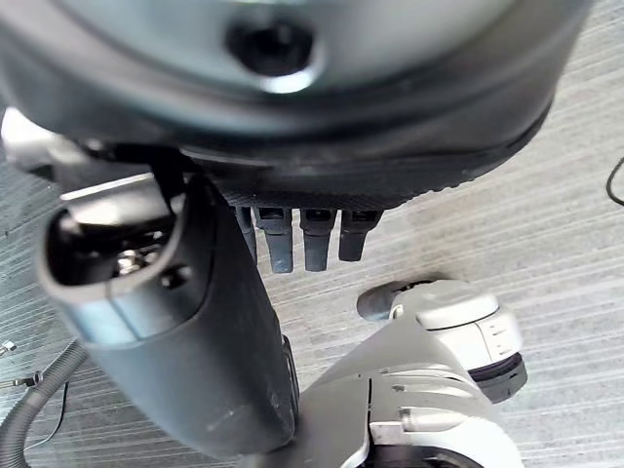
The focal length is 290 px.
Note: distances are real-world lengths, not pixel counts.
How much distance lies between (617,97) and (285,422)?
28.46 inches

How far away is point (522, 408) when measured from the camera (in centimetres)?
52.4

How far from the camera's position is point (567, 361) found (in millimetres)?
502

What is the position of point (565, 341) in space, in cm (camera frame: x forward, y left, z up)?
(50.3, -43.4, -16.7)

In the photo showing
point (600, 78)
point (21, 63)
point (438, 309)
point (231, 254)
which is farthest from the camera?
point (600, 78)

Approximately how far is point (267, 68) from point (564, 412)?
0.713 metres

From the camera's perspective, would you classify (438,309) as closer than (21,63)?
No

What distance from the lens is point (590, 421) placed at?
0.493 metres

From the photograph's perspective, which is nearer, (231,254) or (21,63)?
(21,63)

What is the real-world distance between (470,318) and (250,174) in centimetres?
30.4

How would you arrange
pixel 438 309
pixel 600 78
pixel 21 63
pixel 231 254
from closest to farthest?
pixel 21 63 → pixel 231 254 → pixel 438 309 → pixel 600 78

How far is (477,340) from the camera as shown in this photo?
291mm

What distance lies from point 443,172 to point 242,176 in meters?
0.047

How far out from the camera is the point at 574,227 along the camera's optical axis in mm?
501

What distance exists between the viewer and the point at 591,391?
1.617 ft

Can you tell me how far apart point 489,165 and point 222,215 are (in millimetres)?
63

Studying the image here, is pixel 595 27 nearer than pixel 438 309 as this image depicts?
No

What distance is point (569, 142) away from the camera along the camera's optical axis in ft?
1.665

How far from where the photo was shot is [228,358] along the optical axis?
0.064 meters

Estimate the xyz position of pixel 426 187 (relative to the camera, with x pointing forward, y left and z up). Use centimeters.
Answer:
(7.6, -3.0, 1.5)

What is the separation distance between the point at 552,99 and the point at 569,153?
598 mm

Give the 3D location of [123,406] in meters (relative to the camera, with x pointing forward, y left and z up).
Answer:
(0.908, 0.578, -0.498)

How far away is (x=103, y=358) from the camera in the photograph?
53 millimetres
